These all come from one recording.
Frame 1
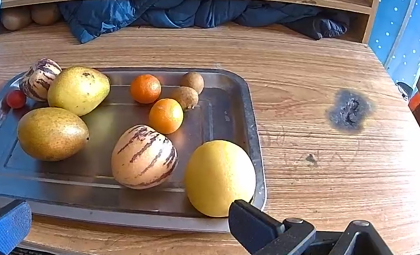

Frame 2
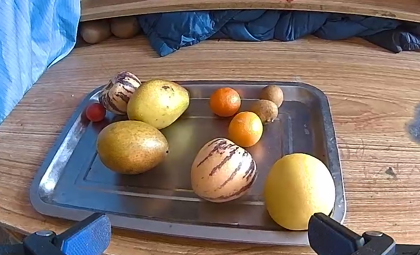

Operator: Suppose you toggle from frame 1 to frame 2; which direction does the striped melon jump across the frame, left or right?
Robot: Right.
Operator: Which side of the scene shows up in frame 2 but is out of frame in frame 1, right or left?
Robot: Left.
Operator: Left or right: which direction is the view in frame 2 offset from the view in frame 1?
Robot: Left.
